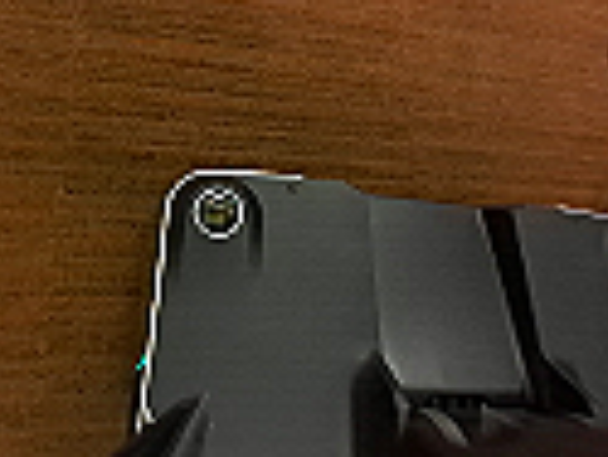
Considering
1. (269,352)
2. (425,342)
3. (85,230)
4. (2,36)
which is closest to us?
(269,352)

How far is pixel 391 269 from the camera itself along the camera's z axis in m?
0.524

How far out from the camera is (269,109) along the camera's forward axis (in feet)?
2.635

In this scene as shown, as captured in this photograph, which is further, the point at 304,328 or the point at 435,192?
the point at 435,192

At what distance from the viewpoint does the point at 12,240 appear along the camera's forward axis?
2.055 feet

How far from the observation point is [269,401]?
0.416 m

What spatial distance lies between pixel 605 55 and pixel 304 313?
945 mm

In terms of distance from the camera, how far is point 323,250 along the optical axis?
1.573ft

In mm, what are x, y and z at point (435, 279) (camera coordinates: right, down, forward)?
(155, 61, 536)

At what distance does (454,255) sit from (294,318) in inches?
9.09

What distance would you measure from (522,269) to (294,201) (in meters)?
0.286

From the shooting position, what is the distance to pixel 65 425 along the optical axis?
0.620 m

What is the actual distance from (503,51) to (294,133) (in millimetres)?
455

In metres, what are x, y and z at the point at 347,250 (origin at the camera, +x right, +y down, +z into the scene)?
(0.047, 0.024, 0.486)

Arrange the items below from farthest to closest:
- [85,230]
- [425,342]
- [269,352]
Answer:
[85,230] > [425,342] > [269,352]

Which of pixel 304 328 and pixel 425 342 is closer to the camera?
pixel 304 328

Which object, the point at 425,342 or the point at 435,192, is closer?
the point at 425,342

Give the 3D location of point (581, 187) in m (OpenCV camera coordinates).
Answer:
(0.529, -0.080, 0.887)

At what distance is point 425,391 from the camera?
472 mm

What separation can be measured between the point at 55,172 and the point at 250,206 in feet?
1.316

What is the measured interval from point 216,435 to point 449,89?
2.612 feet

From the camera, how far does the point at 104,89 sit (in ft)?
2.399

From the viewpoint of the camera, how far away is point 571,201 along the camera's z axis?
2.922 feet
